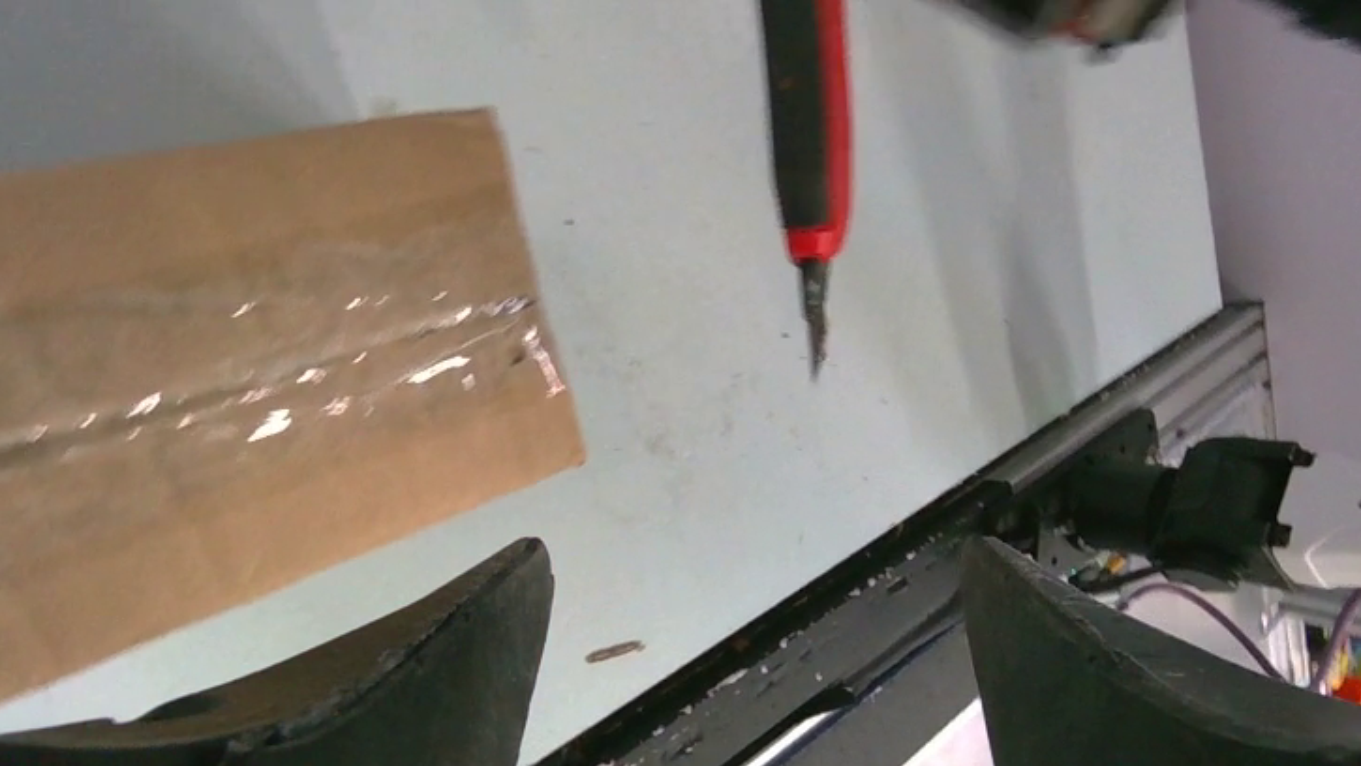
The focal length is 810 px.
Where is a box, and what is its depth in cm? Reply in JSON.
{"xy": [267, 385], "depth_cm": 17.8}
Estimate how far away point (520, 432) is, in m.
0.217
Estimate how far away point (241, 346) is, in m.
0.174
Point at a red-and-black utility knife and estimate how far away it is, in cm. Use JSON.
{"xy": [810, 214], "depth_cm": 21.0}
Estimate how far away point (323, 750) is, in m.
0.071
